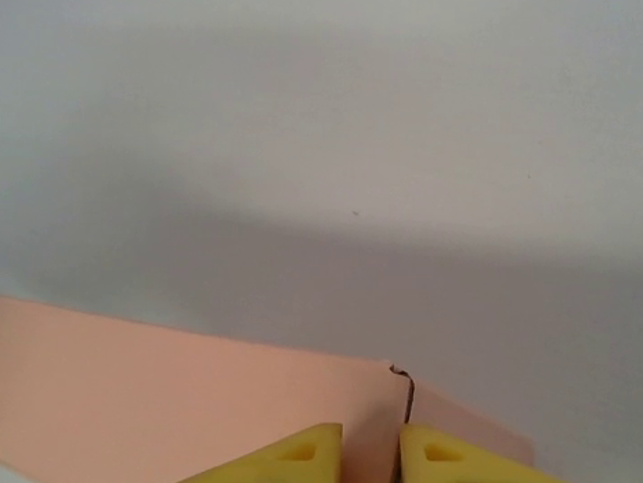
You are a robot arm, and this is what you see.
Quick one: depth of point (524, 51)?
I'd say 217mm.
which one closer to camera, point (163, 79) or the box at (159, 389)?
It's the box at (159, 389).
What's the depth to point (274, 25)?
The camera is 314mm from point (274, 25).
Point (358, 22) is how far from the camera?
Around 277mm.
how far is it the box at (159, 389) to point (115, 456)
Approximately 18mm.
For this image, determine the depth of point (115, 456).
I'd estimate 128mm.
